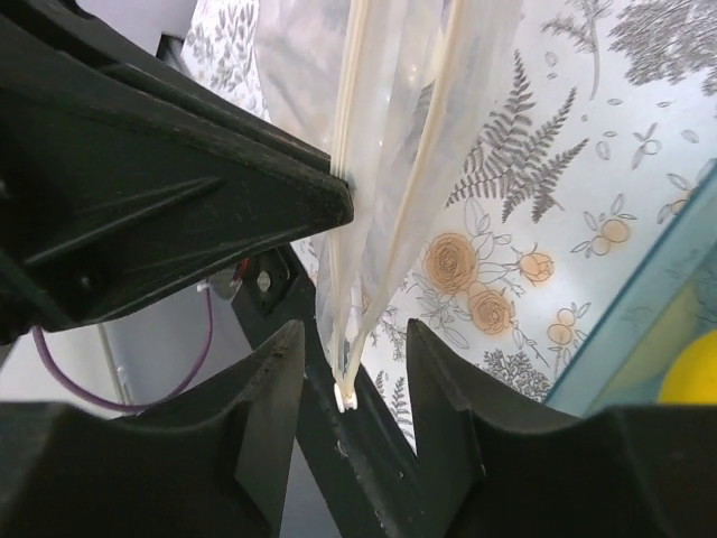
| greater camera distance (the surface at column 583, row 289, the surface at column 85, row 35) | The surface at column 583, row 289 |
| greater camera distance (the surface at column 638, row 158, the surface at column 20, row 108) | The surface at column 638, row 158 |
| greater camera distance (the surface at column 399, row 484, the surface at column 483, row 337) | The surface at column 399, row 484 |
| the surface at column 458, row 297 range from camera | 28.3 centimeters |
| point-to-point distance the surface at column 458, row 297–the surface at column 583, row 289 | 7.6 centimeters |
